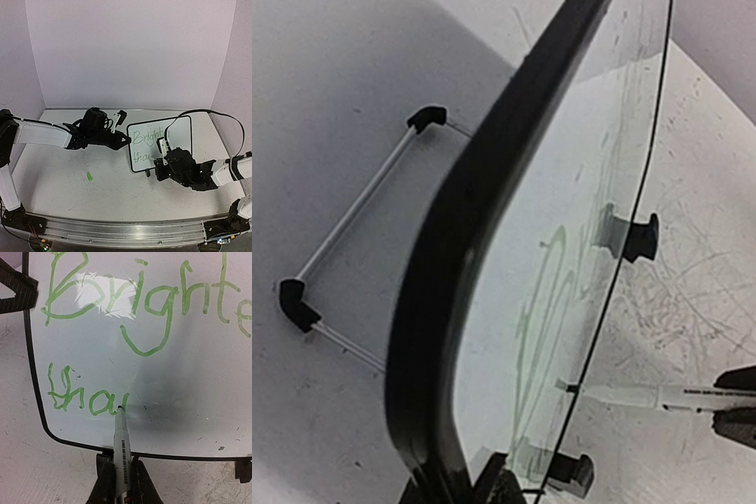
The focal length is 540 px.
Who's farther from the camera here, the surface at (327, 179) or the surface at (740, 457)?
surface at (740, 457)

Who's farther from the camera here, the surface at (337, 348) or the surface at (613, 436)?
surface at (613, 436)

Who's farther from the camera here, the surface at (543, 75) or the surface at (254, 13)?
surface at (254, 13)

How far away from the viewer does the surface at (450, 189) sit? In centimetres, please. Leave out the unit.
5.4

